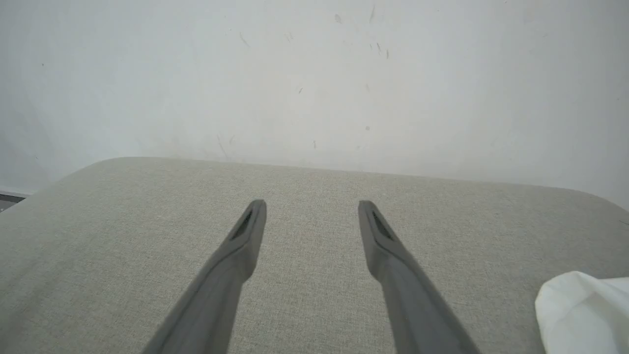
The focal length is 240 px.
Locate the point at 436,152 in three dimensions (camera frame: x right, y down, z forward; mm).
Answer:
(280, -55, 547)

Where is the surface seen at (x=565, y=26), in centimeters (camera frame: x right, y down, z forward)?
(42.3, -25.2, 37.8)

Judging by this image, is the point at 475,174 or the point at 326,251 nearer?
the point at 326,251

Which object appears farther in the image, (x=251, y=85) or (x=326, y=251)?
(x=251, y=85)

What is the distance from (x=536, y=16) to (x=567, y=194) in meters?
0.304

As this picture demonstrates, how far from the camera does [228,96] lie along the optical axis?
58.9 cm

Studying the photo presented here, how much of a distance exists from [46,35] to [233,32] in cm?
55.9

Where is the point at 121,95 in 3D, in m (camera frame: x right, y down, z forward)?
(-0.530, -0.226, 0.658)

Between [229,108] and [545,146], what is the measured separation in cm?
71.0

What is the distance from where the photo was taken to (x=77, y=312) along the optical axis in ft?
0.738

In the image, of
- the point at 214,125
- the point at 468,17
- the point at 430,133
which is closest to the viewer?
the point at 468,17

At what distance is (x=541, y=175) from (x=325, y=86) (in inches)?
20.31

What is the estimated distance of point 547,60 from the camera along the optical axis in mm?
409

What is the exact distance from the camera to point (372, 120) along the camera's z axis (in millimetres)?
542

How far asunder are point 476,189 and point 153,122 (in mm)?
798

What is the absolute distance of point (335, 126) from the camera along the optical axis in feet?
1.867

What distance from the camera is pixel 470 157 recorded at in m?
0.535

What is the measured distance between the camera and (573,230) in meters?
0.302

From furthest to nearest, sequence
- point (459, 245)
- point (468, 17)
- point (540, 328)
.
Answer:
point (468, 17) → point (459, 245) → point (540, 328)

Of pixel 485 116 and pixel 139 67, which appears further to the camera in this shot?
pixel 139 67

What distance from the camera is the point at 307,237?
0.293 m

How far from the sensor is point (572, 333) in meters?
0.185

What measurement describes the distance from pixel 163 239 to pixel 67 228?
164 mm
